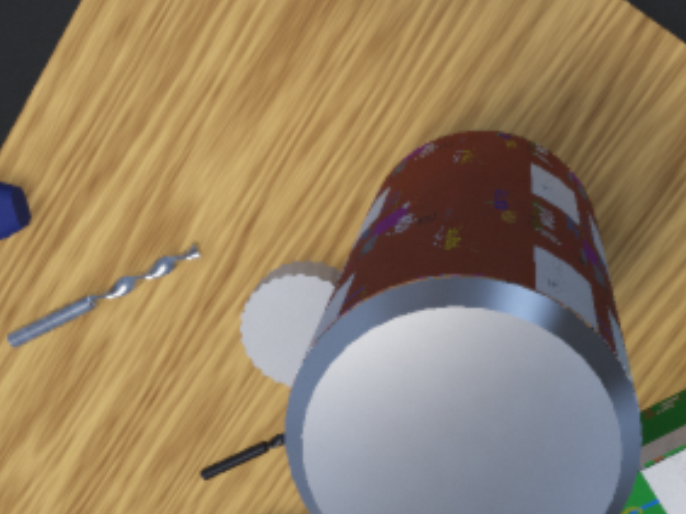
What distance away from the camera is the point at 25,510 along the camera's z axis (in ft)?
1.190

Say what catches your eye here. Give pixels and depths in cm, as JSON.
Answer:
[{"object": "can", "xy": [469, 372], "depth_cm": 18.9}, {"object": "cap", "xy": [287, 316], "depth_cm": 31.3}]

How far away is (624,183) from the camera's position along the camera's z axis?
29.7cm

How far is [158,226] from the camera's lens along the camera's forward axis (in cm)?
32.3

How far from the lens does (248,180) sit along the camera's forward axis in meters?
0.314

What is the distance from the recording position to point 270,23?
11.71 inches

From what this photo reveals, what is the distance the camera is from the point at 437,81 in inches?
11.63
